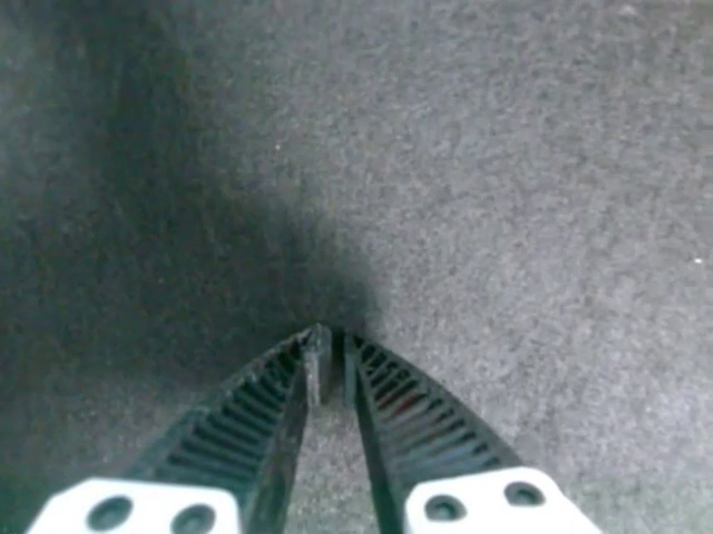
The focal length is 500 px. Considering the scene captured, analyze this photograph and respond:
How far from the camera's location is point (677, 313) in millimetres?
118

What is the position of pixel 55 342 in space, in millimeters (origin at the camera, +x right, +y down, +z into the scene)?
(-76, 21, 131)

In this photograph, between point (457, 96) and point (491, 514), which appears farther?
point (457, 96)

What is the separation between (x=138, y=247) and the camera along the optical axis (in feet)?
0.417

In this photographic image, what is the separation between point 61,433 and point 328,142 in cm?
10.2

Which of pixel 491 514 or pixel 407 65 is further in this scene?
pixel 407 65

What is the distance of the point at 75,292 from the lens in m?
0.130

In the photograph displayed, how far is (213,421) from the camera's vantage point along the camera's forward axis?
0.308ft

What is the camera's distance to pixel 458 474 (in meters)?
0.082

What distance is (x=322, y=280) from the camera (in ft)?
0.404

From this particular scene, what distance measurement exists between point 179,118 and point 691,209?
0.122 meters

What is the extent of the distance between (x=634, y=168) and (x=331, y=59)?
0.242 ft

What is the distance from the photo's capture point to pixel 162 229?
0.414 feet

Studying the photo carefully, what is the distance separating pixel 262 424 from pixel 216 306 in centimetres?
4.1

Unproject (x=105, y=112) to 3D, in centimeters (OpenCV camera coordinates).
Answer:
(-6.1, -3.6, 12.5)

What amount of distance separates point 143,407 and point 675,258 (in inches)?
5.30

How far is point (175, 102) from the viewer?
0.404ft

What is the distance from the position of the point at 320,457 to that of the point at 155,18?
115 millimetres

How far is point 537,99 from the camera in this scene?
116 mm

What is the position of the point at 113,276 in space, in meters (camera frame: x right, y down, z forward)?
(-0.060, 0.004, 0.128)
